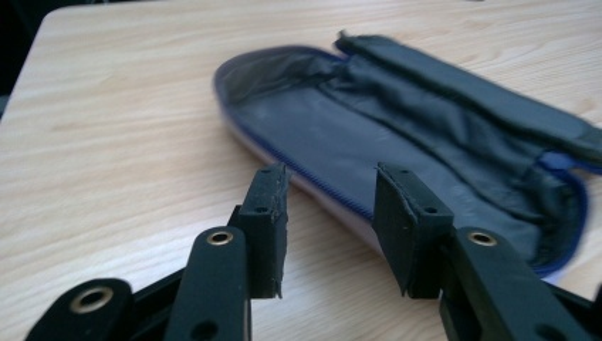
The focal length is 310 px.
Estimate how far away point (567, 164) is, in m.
0.190
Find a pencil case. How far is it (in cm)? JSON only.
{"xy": [331, 112], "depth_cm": 24.2}
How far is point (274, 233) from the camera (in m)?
0.076
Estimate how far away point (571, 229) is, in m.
0.170
